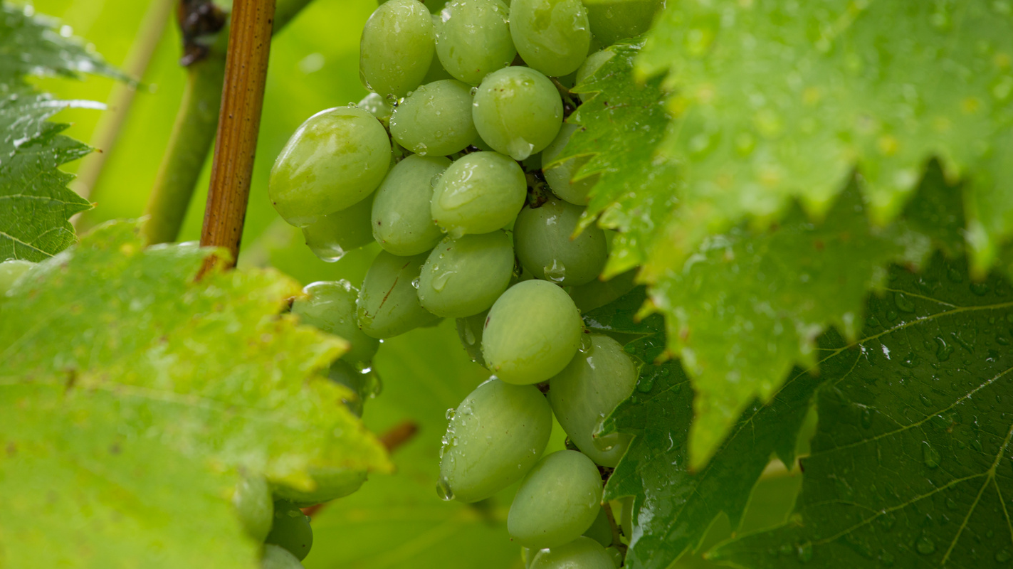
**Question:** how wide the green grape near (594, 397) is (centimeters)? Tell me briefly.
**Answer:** Roughly 1.4 cm.

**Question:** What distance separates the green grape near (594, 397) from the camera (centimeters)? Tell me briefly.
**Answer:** Maybe 19.9 cm.

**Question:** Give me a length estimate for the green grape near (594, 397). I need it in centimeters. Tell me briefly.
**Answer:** I'd say 2.1 cm.

